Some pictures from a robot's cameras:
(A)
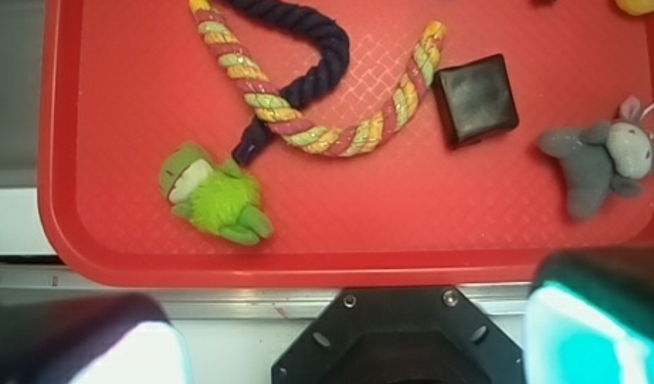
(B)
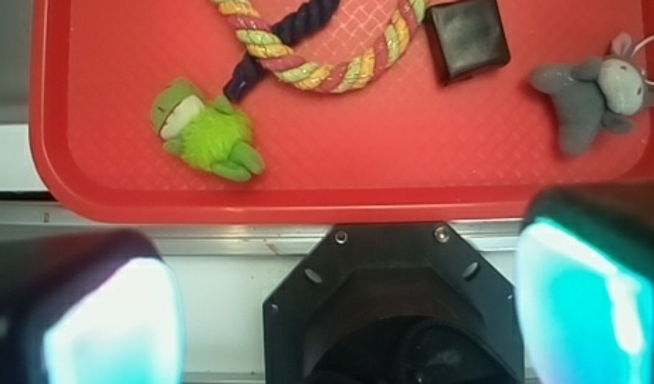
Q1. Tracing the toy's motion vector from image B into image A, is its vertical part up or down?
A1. Down

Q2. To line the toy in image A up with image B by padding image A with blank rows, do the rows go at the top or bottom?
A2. Bottom

